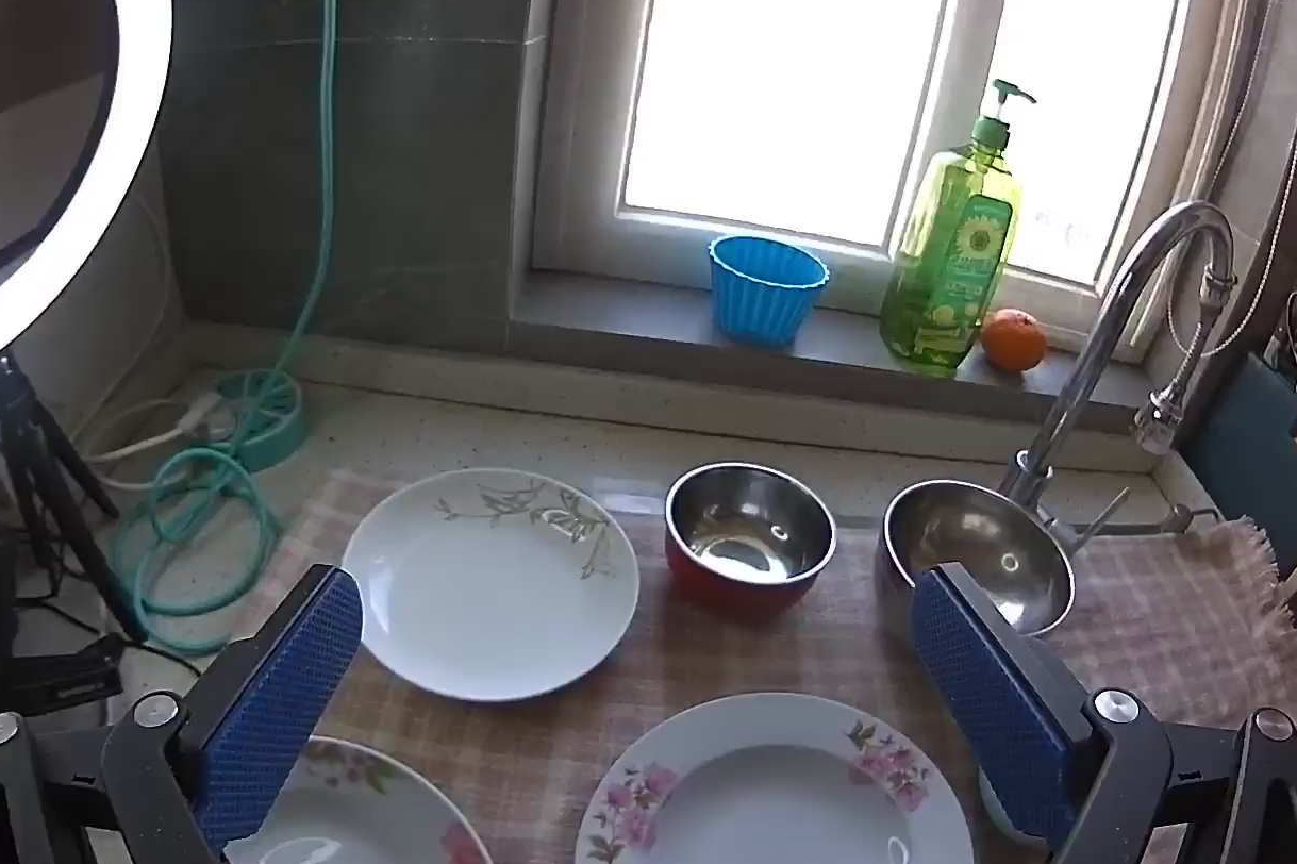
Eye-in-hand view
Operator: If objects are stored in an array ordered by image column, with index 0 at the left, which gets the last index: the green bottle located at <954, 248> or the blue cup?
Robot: the green bottle
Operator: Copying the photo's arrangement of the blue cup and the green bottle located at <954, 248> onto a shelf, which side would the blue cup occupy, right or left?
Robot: left
